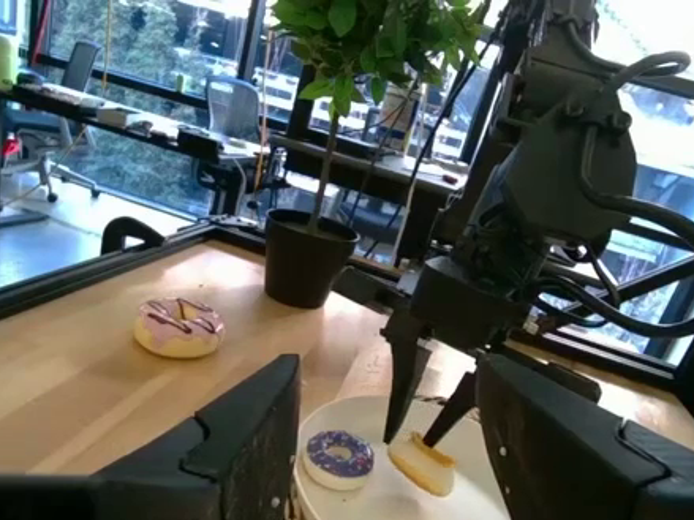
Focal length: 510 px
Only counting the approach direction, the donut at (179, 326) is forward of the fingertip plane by 29.9 cm.
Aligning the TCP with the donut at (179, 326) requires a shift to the left.
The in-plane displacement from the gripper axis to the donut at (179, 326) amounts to 14.1 cm left and 12.1 cm down.
